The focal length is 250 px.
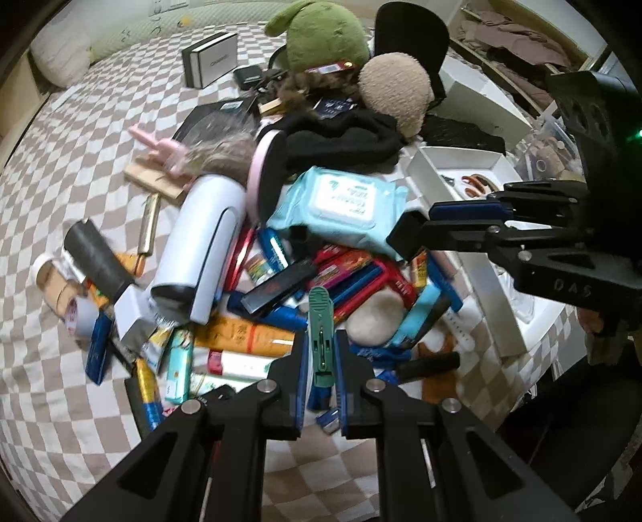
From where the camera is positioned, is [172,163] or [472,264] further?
[472,264]

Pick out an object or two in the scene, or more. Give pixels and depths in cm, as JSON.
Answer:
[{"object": "green plastic clip", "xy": [321, 321], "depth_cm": 11.6}, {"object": "dark block", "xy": [409, 237], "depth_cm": 14.3}]

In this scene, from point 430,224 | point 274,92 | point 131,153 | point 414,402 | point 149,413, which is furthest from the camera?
point 274,92

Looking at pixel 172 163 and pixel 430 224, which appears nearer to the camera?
pixel 430 224

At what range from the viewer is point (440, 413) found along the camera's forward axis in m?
0.062

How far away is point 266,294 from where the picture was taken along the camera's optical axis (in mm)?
210

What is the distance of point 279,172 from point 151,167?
0.601 feet

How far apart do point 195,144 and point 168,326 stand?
0.166 m

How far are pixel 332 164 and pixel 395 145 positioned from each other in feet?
0.336

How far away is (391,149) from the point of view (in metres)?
0.298

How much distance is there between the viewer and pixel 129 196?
242 millimetres

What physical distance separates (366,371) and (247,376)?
0.470 feet

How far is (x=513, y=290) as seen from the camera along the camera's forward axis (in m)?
0.286

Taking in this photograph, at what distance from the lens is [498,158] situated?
37.0 centimetres

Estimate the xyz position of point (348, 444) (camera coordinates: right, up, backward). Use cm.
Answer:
(2.7, -15.4, -18.6)

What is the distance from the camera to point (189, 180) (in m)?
0.250

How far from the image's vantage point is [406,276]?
26.8 cm

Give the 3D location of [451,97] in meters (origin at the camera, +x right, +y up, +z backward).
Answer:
(0.278, 0.371, -0.357)
